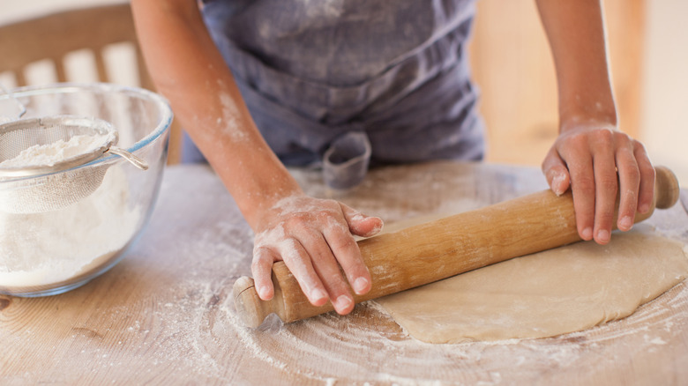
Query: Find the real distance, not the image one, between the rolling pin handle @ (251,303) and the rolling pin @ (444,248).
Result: 17.3 cm
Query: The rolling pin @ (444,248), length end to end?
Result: 39.9 cm
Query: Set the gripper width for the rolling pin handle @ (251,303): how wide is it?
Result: 4.0 cm
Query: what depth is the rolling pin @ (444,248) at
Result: 72.3 cm
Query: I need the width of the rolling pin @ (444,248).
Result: 4.7 cm
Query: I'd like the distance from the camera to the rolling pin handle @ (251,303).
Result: 67.6 cm
